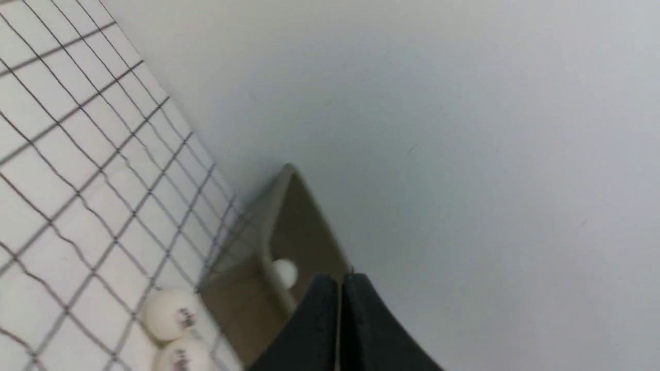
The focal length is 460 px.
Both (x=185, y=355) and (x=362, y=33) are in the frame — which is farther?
(x=362, y=33)

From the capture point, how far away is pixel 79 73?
40.8cm

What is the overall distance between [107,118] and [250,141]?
7.26 inches

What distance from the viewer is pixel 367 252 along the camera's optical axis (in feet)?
2.09

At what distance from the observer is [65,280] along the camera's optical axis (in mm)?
304

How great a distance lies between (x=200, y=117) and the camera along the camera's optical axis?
561mm

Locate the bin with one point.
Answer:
(284,272)

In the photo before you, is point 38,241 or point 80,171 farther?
point 80,171

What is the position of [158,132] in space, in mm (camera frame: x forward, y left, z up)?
(490, 182, 62)

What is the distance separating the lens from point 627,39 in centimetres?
49.3

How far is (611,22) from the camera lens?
48.7 centimetres

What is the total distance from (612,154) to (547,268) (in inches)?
6.80

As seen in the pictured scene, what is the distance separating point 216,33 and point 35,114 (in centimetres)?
22.9

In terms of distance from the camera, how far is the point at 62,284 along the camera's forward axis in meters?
0.30

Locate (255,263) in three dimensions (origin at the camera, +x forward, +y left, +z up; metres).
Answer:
(0.409, 0.067, -0.063)

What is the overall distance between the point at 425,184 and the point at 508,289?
8.06 inches

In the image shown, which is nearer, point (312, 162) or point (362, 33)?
point (362, 33)

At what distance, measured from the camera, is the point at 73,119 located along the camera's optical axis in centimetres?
37.6
